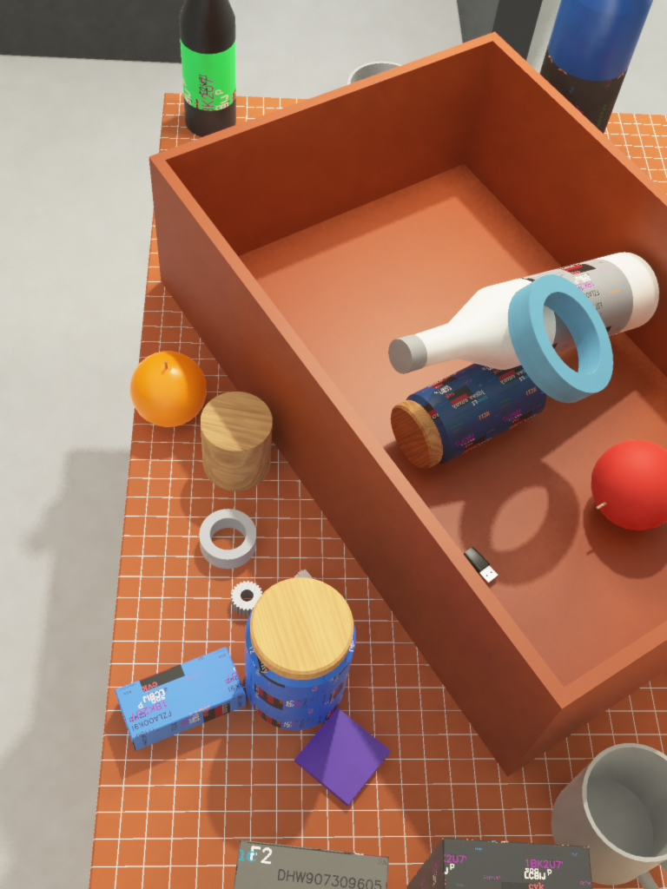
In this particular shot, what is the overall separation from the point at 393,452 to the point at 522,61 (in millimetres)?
427

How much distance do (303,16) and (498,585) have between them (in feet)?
5.868

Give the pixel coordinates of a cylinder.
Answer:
(236,440)

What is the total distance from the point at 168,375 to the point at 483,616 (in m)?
0.377

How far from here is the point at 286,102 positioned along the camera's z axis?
1259 millimetres

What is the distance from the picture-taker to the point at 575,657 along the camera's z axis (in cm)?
89.8

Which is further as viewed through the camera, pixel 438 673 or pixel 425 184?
pixel 425 184

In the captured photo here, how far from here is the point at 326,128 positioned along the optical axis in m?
1.039

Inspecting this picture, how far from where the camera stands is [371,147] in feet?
3.611

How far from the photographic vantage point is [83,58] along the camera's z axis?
7.221ft

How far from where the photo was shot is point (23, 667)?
1.488 meters

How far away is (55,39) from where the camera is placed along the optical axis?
2157 millimetres

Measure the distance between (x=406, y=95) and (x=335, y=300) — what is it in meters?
0.221

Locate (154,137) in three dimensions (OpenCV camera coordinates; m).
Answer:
(-0.359, -0.615, 2.090)

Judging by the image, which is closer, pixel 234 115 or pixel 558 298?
pixel 558 298

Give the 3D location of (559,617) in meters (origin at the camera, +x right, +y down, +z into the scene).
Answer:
(0.199, 0.152, 0.917)

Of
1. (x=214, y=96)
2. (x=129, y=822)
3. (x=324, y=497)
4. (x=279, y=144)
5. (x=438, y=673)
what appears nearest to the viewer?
(x=129, y=822)

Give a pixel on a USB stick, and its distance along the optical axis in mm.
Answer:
(480, 565), 927 mm

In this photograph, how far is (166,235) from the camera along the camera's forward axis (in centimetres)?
100.8
